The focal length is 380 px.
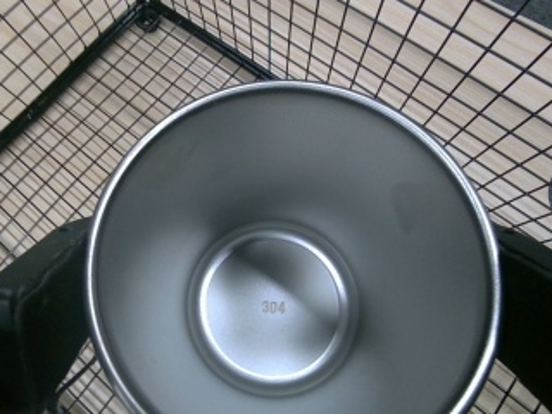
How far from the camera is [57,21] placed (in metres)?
0.232

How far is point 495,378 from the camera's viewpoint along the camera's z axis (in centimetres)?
17.9

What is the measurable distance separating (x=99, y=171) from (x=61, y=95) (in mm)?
58

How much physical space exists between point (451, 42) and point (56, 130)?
9.32 inches

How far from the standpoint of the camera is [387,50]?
0.226m

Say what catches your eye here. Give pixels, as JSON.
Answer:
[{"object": "steel cup", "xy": [294, 259]}]

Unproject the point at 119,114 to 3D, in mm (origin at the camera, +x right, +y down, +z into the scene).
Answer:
(-92, -55, 215)

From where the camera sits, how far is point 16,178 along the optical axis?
203 millimetres

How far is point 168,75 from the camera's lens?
0.222 m

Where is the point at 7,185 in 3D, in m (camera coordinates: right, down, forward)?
(-0.153, -0.012, 0.202)

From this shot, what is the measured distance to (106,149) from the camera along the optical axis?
0.681 feet

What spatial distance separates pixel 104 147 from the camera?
0.209 meters

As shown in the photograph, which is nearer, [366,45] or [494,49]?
[366,45]

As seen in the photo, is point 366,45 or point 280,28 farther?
point 280,28

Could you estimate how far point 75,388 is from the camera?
0.570 feet

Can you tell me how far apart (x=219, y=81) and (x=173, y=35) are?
4.6 centimetres

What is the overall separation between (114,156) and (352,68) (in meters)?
0.147
